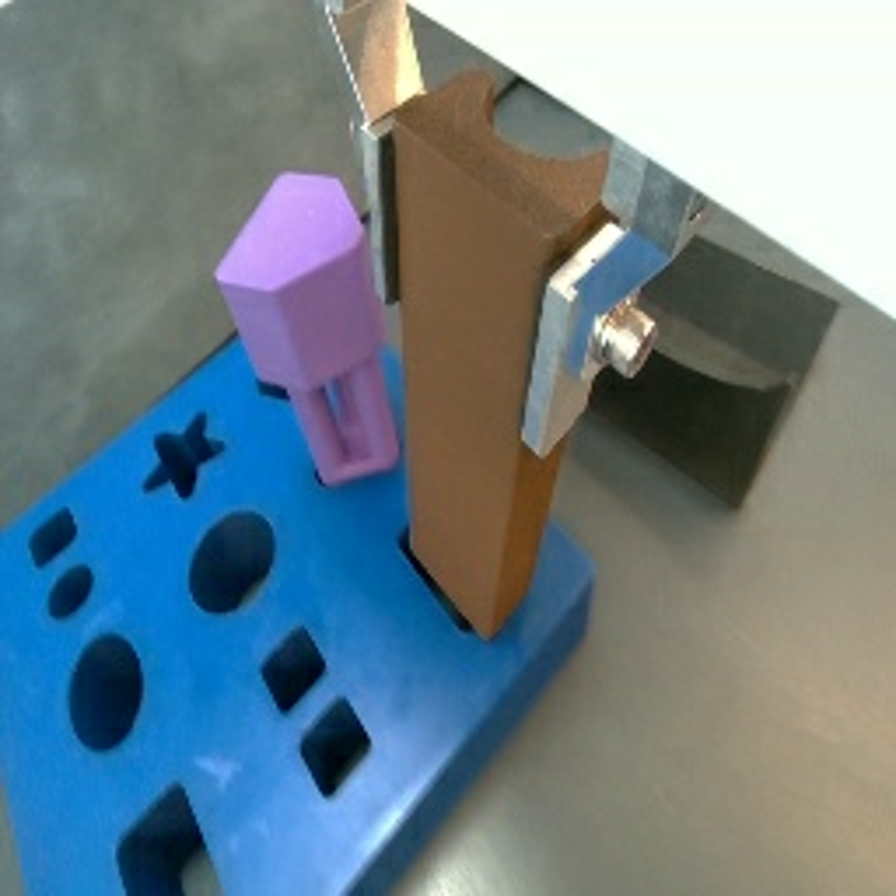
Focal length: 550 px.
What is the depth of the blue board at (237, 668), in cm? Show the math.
True size ~ 24.8 cm
Endpoints: (30, 511), (439, 822)
Size in pixels = sqrt((439 - 30)**2 + (822 - 511)**2) = 514 px
Depth = focal length * true size / size in pixels = 550 * 24.8 / 514 = 26.5 cm
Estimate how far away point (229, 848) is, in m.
0.203
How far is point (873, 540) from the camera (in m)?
0.277
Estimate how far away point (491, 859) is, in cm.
23.4
